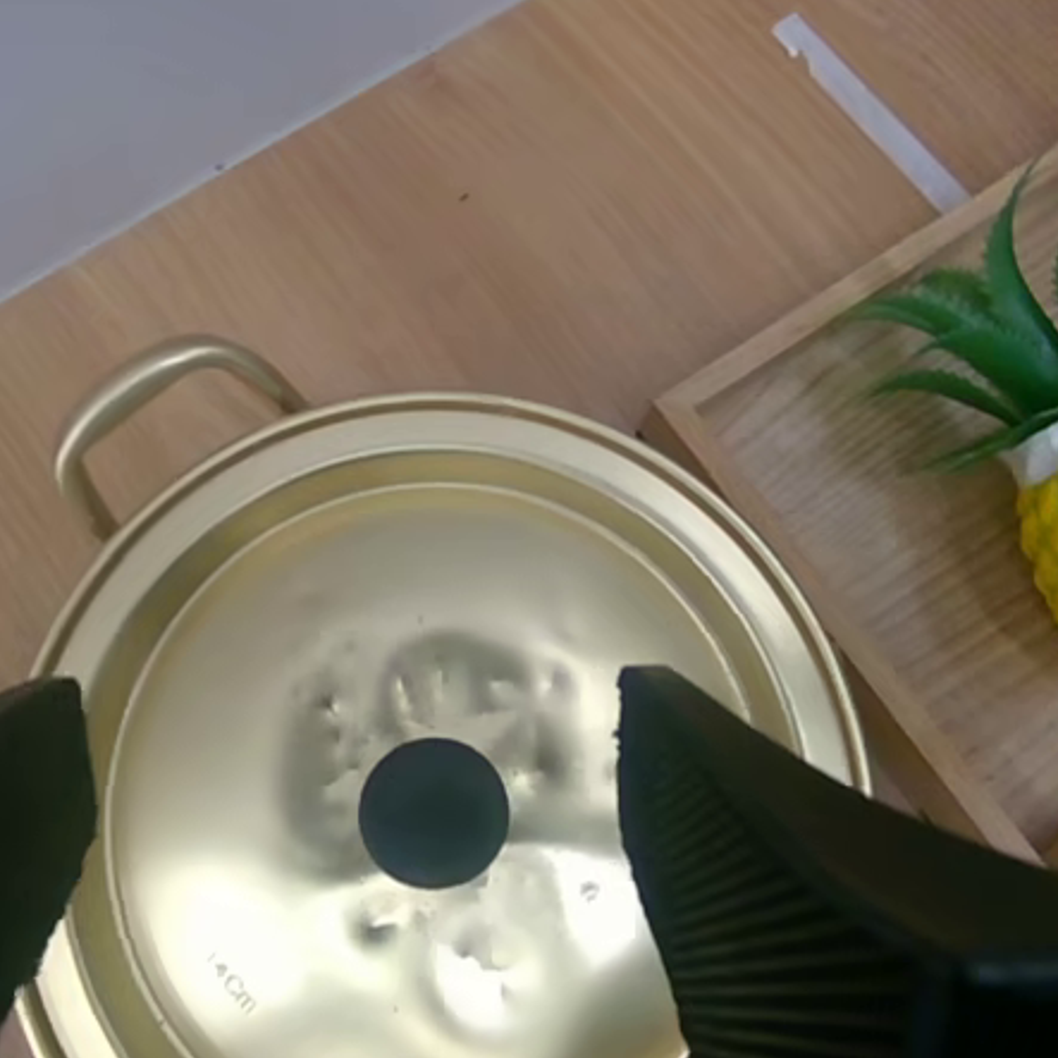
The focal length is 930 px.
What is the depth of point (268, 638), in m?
0.19
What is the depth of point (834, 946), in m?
0.06
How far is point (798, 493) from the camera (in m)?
0.27
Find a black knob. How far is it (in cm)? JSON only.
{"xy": [438, 813], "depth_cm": 15.6}
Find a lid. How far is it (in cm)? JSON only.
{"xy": [400, 638], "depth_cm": 19.0}
